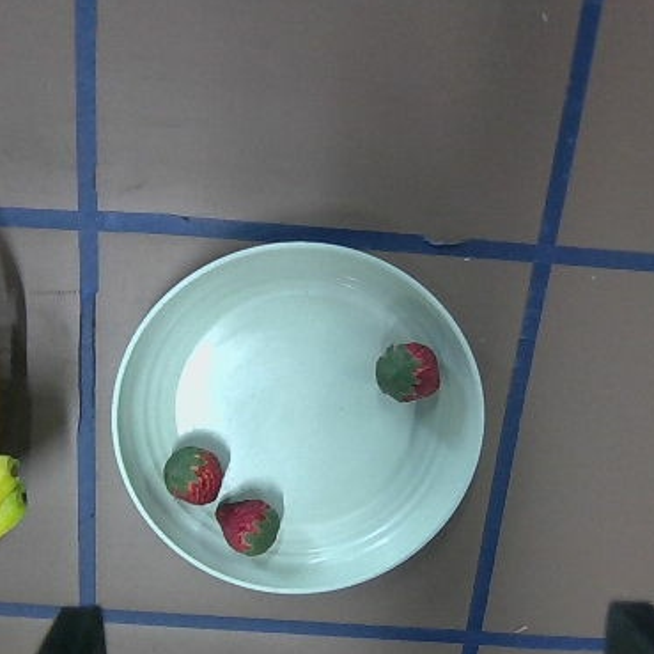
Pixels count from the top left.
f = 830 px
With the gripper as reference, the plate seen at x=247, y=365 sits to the left.
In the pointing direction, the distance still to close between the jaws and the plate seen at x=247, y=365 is 0.30 m.
